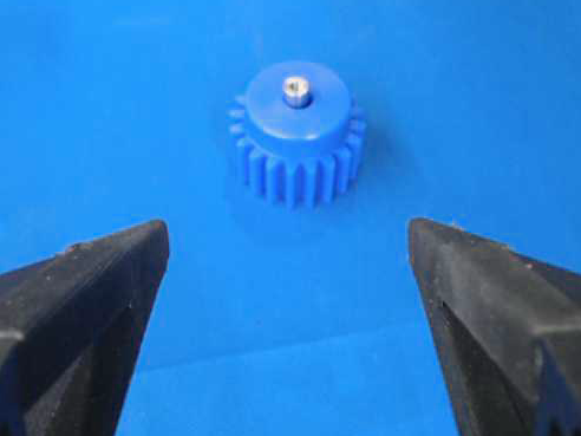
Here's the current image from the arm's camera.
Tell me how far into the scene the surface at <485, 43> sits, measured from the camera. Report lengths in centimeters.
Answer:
43.4 cm
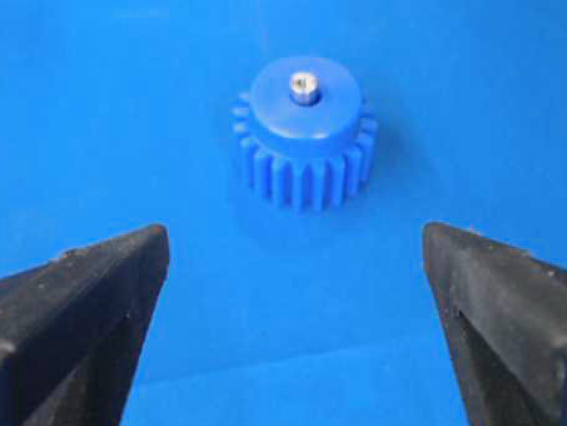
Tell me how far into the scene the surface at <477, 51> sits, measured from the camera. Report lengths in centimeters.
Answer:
42.6 cm
